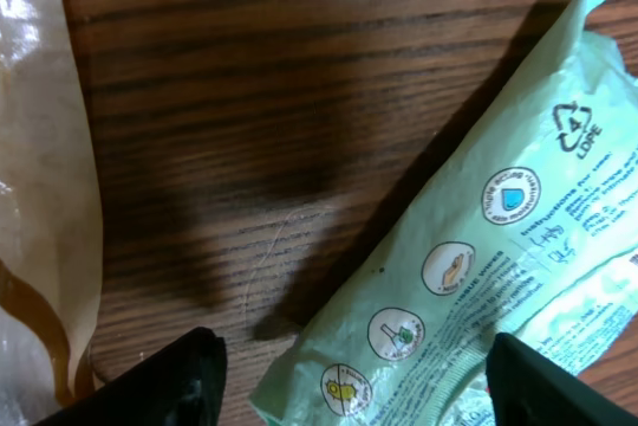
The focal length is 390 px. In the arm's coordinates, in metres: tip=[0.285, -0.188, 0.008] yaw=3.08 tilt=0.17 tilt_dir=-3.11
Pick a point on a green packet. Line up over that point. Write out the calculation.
Green packet: pixel (541, 237)
Going straight down, the gripper lands at: (348, 349)
Gap right in the picture: about 0.042 m
Gap up in the picture: about 0.031 m
Picture right, in the arm's axes = (cos(yaw), sin(yaw)) = (cos(3.08), sin(3.08)) = (-0.998, 0.062)
Picture up, in the arm's axes = (-sin(yaw), cos(yaw)) = (-0.062, -0.998)
Move = gap right * picture right + gap up * picture up = 0.042 * (-0.998, 0.062) + 0.031 * (-0.062, -0.998) = (-0.044, -0.028) m
Goal = tip + move = (0.285, -0.188) + (-0.044, -0.028) = (0.241, -0.216) m
Length of the move = sqrt((-0.044)^2 + (-0.028)^2) = 0.052 m
Already lined up (within 0.02 m)? 0.052 >= 0.02, so no
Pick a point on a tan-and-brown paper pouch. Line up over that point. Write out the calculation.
Tan-and-brown paper pouch: pixel (37, 207)
Going straight down, the gripper lands at: (348, 349)
Gap right in the picture: about -0.064 m
Gap up in the picture: about 0.038 m
Picture right, in the arm's axes = (cos(yaw), sin(yaw)) = (cos(3.08), sin(3.08)) = (-0.998, 0.062)
Picture up, in the arm's axes = (-sin(yaw), cos(yaw)) = (-0.062, -0.998)
Move = gap right * picture right + gap up * picture up = -0.064 * (-0.998, 0.062) + 0.038 * (-0.062, -0.998) = (0.062, -0.042) m
Goal = tip + move = (0.285, -0.188) + (0.062, -0.042) = (0.347, -0.230) m
Length of the move = sqrt(0.062^2 + (-0.042)^2) = 0.075 m
Already lined up (within 0.02 m)? 0.075 >= 0.02, so no
